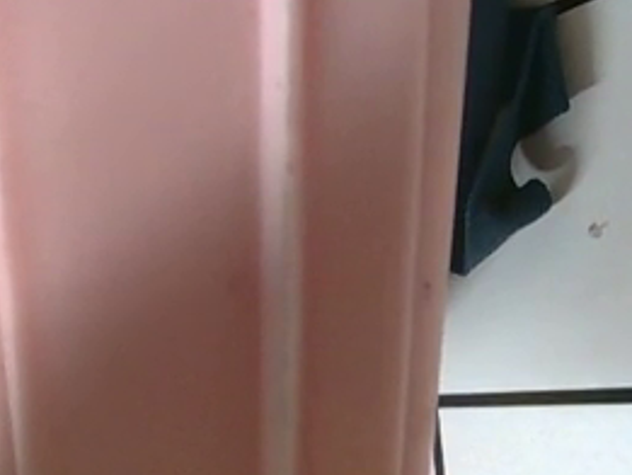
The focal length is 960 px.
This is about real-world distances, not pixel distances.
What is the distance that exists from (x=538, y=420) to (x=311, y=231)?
0.744 feet

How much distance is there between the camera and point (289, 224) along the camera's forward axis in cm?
5.0

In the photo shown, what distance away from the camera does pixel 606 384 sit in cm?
24.7

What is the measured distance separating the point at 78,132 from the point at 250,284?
12 mm

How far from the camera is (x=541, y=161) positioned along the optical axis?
10.39 inches

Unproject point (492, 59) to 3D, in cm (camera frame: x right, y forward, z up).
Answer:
(4.5, 26.1, 4.6)

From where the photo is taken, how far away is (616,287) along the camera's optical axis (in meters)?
0.246

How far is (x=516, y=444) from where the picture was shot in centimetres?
26.9

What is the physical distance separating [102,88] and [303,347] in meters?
0.017

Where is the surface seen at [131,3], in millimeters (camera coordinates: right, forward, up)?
(-9, 47, 11)

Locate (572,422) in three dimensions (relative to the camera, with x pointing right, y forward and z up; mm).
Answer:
(66, 255, -48)

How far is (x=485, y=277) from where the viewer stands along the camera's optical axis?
27.8 centimetres

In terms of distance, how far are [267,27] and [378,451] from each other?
24mm

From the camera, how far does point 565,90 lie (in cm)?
25.8

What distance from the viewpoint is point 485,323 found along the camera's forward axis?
278 mm

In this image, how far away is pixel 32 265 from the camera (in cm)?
4.9
